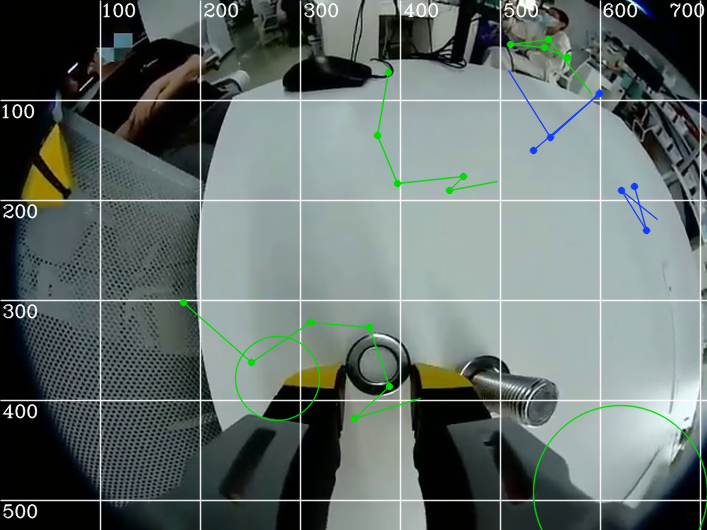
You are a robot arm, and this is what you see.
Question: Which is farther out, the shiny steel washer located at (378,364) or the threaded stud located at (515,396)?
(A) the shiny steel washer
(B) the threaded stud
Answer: (A)

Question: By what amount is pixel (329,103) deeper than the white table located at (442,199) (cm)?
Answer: 5 centimeters

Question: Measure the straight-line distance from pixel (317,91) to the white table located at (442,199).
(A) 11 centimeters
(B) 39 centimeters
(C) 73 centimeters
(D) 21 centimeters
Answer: (D)

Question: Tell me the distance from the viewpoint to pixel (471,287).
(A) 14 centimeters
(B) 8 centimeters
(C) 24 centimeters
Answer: (A)

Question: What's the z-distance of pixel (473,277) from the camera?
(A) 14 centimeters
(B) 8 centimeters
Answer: (A)

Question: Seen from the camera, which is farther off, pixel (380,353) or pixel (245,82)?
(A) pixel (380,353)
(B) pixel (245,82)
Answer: (B)

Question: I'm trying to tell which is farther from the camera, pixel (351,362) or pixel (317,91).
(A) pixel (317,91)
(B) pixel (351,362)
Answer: (A)

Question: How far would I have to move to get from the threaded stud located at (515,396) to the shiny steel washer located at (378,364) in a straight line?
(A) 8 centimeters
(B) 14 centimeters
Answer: (A)

